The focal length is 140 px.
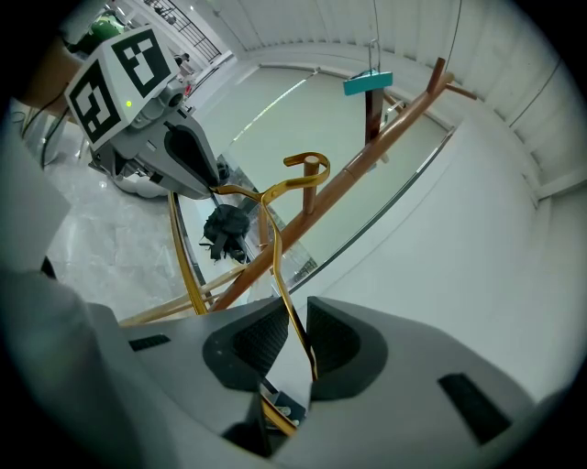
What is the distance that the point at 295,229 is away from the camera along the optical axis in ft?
0.755

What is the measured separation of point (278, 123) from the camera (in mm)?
1232

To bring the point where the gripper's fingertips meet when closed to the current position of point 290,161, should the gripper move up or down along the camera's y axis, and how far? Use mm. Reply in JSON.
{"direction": "up", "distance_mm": 134}

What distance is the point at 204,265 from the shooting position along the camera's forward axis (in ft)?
3.403

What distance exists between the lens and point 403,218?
601mm

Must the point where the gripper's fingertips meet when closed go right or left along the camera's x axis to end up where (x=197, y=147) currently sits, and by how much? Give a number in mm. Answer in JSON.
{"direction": "left", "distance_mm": 111}

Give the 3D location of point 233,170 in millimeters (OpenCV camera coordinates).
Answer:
(-715, -693, 1429)

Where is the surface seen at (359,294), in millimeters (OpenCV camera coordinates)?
(327, 323, 635)

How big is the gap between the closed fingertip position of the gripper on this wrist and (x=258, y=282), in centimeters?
18.6

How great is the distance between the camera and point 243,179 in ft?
4.550

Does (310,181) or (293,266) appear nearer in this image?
(310,181)

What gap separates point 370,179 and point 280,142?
0.884 m

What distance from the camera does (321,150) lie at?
1027 millimetres

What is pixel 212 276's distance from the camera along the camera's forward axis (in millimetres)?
990

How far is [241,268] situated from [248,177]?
1.248 metres

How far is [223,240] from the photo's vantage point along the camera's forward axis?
97.5 centimetres

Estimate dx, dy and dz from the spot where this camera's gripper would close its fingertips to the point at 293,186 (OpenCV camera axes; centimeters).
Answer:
(0.4, -10.1, 3.7)

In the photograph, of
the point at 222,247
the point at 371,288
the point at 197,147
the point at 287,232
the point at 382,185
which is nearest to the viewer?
the point at 197,147

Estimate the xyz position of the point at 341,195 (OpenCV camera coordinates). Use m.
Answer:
(0.074, -0.059, 0.216)

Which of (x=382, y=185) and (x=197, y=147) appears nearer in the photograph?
(x=197, y=147)

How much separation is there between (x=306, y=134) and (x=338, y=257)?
1096mm

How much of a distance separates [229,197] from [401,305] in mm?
1856

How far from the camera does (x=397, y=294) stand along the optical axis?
568mm

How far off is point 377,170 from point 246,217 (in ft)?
3.526

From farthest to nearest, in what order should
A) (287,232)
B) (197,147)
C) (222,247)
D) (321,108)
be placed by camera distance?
(321,108)
(222,247)
(287,232)
(197,147)

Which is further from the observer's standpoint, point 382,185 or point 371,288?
point 382,185

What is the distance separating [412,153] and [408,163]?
0.104m
